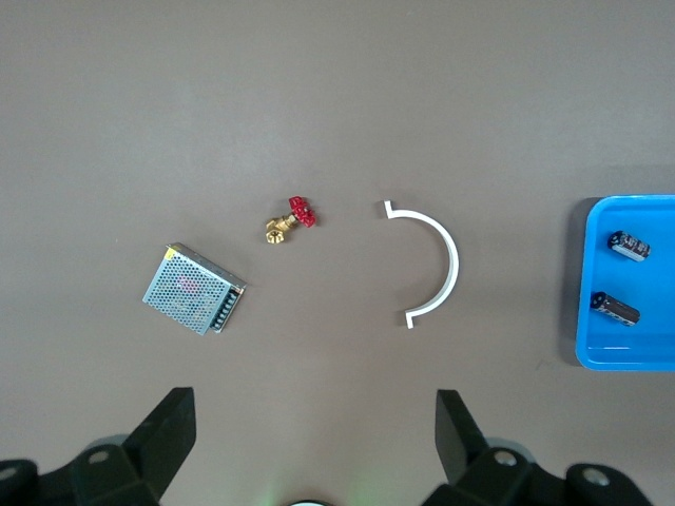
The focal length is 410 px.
left or right of the gripper, the red valve? Left
What distance along the pointing axis separates the jaws from the red valve? ~0.429 meters
which way in the cam pic up or down so the jaws face the red valve Up
